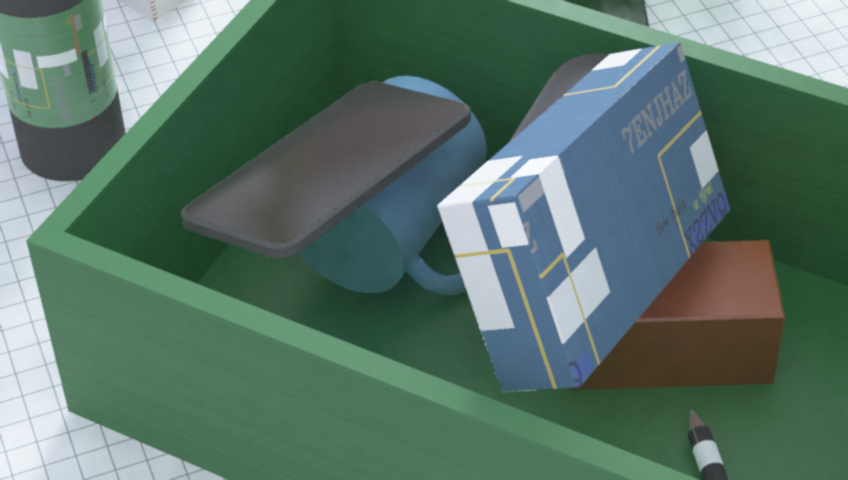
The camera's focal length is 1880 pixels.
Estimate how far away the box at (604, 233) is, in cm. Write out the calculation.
Actual size ≈ 9.5 cm
Opposite edges: (519, 135), (657, 293)
Size in the image = √((657 - 519)² + (293 - 135)²) = 210 px
Distance from the camera = focal length · actual size / size in the image = 1880 · 9.5 / 210 = 85.0 cm
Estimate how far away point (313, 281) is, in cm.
97.7
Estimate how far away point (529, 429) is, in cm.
75.7
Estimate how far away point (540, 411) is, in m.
0.91
